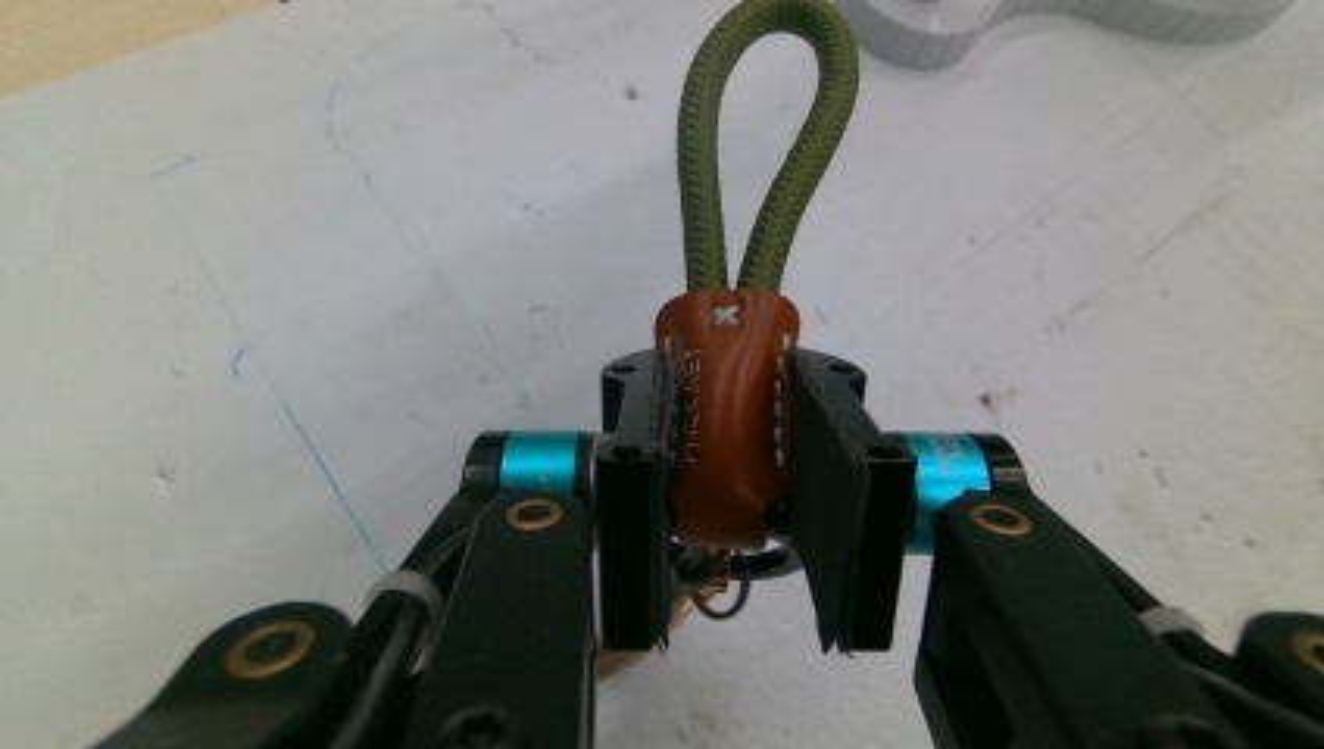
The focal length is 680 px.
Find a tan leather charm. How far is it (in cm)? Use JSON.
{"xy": [729, 329], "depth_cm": 10.8}
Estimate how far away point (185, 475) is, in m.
0.172
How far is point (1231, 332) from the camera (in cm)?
23.1
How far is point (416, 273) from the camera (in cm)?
20.0
